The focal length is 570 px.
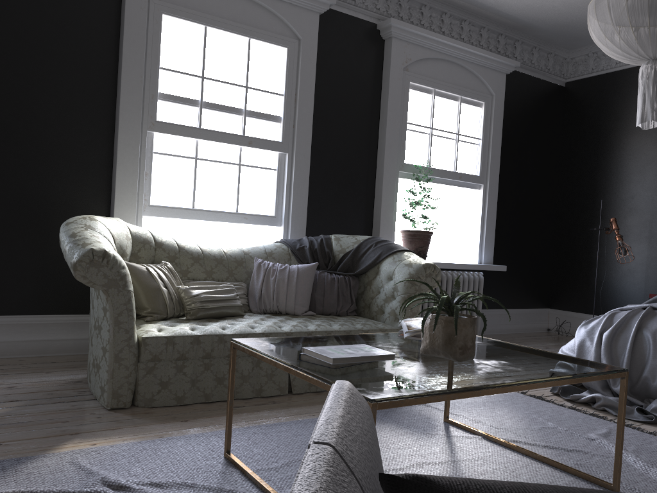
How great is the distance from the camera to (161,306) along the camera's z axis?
12.7 ft

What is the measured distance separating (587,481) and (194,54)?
4.41 m

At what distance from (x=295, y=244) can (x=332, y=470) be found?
4490 mm

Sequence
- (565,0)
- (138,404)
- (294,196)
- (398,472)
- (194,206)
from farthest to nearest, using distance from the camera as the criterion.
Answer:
1. (565,0)
2. (294,196)
3. (194,206)
4. (138,404)
5. (398,472)

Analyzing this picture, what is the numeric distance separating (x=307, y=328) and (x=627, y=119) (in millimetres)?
5577

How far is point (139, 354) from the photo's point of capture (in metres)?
3.39

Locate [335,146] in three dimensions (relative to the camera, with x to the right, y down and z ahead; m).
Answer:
(0.07, -1.17, 5.98)

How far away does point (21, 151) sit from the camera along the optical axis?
4.42 metres

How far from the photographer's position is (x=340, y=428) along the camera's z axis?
0.74m

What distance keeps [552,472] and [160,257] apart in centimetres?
303

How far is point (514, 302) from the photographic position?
7684 mm

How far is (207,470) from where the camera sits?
2.51m

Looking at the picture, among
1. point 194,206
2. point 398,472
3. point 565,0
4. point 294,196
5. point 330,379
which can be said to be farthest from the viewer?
point 565,0

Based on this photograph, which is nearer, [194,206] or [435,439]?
[435,439]

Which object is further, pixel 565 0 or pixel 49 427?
pixel 565 0

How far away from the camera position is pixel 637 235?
708 centimetres

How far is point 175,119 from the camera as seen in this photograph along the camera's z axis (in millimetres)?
4969

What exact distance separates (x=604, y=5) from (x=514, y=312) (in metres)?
4.98

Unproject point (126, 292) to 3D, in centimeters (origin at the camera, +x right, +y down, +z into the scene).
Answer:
(-117, 20, 329)

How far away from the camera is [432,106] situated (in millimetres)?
6576

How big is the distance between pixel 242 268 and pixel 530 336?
174 inches

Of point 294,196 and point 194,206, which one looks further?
point 294,196

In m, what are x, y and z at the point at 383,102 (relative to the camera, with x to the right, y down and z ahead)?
(0.60, -1.70, 6.23)
